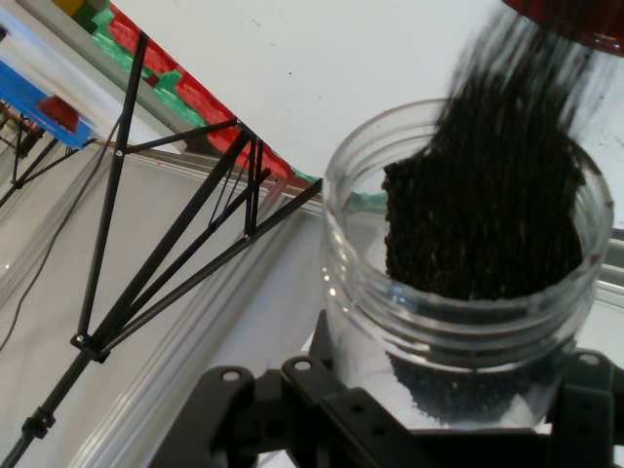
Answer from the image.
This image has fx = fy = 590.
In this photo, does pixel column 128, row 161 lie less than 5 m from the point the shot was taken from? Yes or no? Yes
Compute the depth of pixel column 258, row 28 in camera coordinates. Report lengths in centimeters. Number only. 53.1
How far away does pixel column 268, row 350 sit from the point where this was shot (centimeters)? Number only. 103.6
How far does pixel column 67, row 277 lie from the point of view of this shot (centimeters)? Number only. 218.8
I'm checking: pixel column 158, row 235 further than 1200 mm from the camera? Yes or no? Yes
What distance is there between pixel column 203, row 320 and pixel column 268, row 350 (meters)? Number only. 0.176
